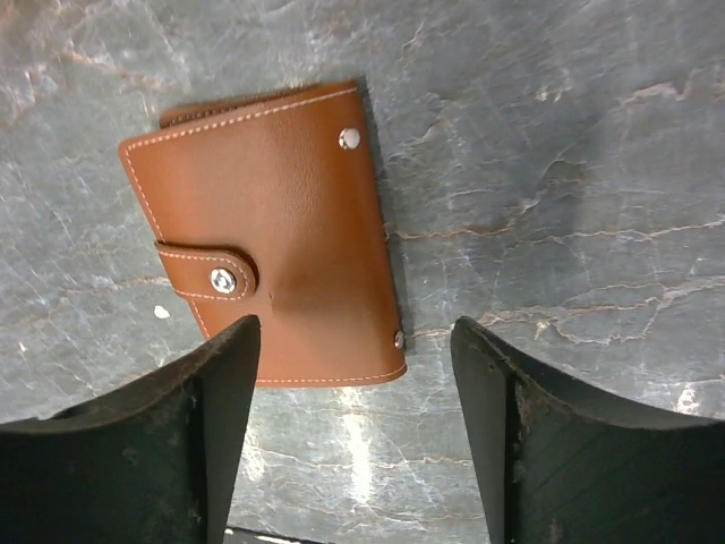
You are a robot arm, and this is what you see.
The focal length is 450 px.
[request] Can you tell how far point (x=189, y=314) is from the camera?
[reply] around 7.6 in
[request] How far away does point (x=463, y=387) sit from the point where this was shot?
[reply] around 5.2 in
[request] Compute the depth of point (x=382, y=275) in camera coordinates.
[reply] around 6.0 in
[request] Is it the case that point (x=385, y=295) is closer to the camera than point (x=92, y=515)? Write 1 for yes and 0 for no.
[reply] 0
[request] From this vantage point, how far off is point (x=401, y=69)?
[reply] around 5.1 in
